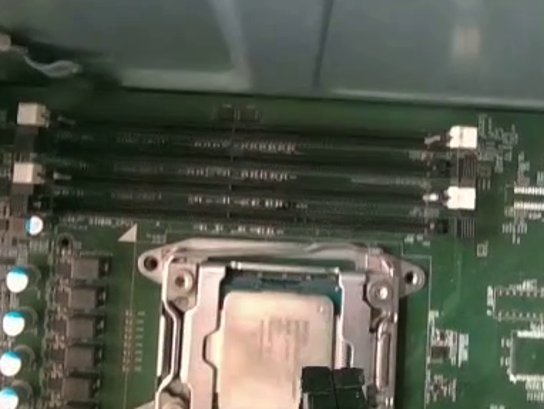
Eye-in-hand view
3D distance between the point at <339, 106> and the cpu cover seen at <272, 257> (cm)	6
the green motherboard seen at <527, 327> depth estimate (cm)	20
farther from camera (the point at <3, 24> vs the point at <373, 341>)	point at <373, 341>
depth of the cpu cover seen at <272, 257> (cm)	20
